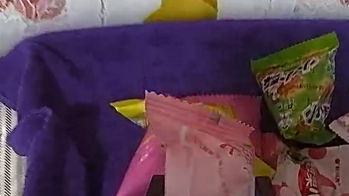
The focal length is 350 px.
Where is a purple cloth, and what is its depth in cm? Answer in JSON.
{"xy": [80, 101], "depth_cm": 21.9}
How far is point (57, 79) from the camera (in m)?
0.211
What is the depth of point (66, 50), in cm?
21.4
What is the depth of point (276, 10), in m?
0.261
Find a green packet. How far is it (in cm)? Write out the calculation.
Location: (295, 95)
Edge pixels: (262, 94), (333, 88)
Size in the image = √((333 - 262)² + (94 - 88)²) = 71 px
Actual size ≈ 5.0 cm
Depth = focal length × actual size / size in the image = 350 × 5.0 / 71 = 24.6 cm
